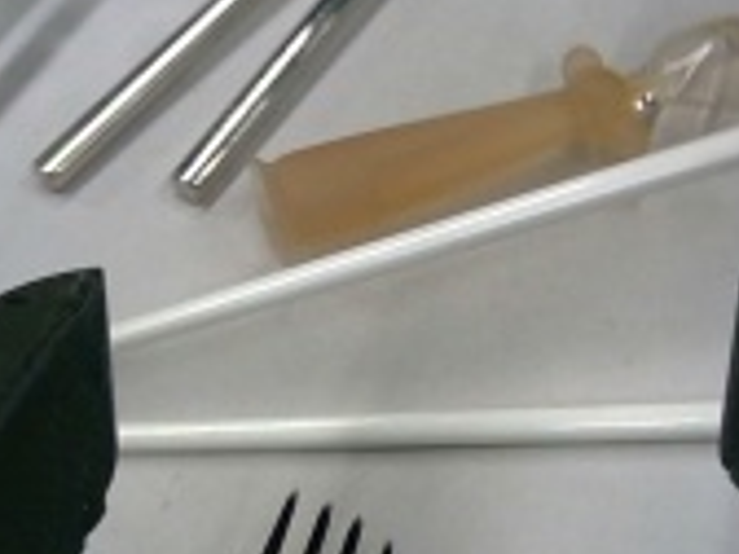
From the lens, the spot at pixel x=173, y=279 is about 18 centimeters away.
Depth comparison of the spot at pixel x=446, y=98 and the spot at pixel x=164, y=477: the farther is the spot at pixel x=446, y=98.
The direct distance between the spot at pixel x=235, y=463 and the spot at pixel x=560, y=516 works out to 6 centimeters.
